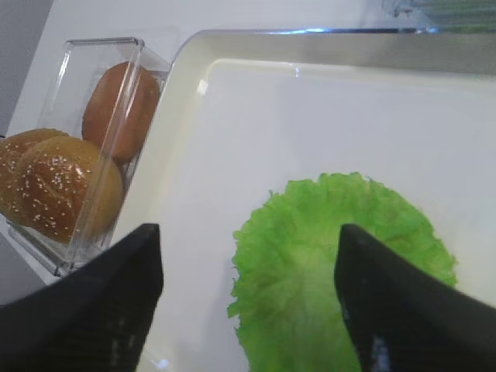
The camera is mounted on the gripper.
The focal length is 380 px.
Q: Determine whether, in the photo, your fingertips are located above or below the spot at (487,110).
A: Below
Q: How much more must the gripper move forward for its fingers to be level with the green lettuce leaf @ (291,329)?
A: About 4.3 cm
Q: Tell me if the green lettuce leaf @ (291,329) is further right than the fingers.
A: Yes
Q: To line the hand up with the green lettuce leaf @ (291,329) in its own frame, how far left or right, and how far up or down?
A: Right 2.2 cm, down 7.3 cm
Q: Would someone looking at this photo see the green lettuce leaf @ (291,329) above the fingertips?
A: No
